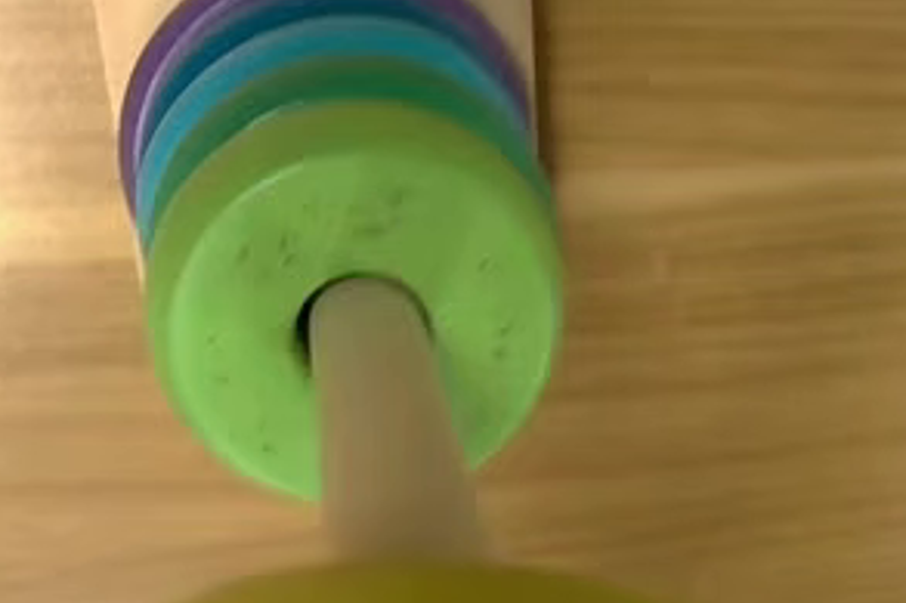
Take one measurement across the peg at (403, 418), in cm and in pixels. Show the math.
True size: about 1.3 cm
Opposite edges: (321, 426), (450, 415)
Size in the image = sqrt((450 - 321)^2 + (426 - 415)^2) = 129 px
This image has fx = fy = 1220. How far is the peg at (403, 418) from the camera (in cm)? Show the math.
Depth = focal length * true size / size in the image = 1220 * 1.3 / 129 = 12.3 cm
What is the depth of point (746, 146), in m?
0.277
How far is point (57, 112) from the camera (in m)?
0.252
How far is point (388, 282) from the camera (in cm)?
14.9
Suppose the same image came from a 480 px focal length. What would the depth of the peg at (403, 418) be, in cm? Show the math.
Depth = focal length * true size / size in the image = 480 * 1.3 / 129 = 4.8 cm
